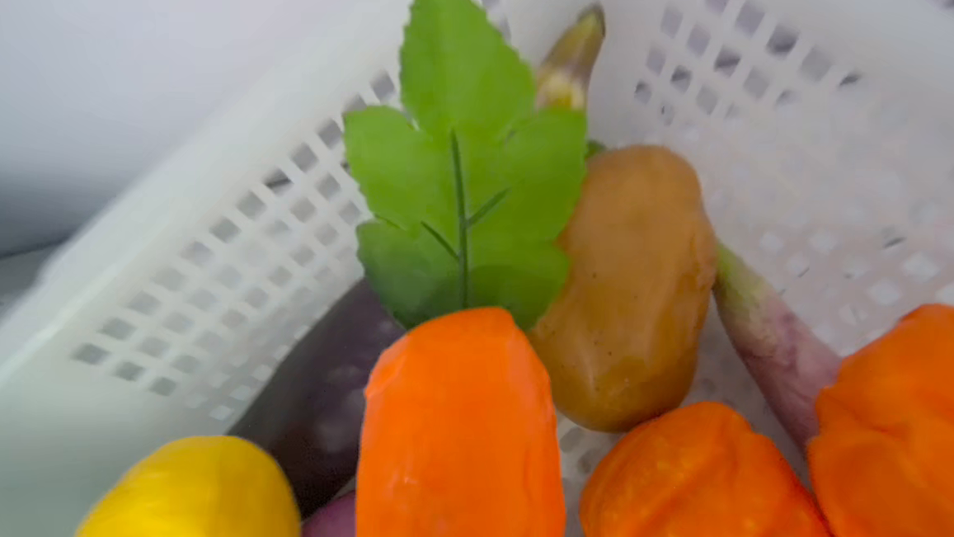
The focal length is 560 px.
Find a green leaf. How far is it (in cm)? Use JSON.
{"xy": [463, 171], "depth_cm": 10.2}
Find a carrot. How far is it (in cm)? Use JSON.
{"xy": [457, 478], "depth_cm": 8.0}
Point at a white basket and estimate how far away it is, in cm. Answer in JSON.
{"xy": [782, 111], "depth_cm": 15.6}
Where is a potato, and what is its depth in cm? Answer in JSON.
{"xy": [627, 291], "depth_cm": 16.4}
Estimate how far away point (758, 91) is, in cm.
16.7
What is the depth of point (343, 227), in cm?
19.2
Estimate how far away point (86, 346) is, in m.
0.164
